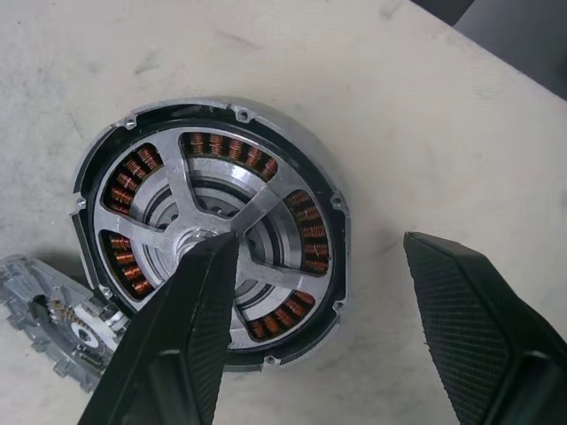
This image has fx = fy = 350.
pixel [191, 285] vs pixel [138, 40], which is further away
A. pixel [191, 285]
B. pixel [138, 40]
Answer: B. pixel [138, 40]
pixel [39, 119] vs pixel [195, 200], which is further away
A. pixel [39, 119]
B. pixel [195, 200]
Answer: A. pixel [39, 119]
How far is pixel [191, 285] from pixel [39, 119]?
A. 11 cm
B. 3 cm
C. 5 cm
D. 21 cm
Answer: A. 11 cm
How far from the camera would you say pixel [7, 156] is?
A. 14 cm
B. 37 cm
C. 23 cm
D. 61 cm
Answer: A. 14 cm
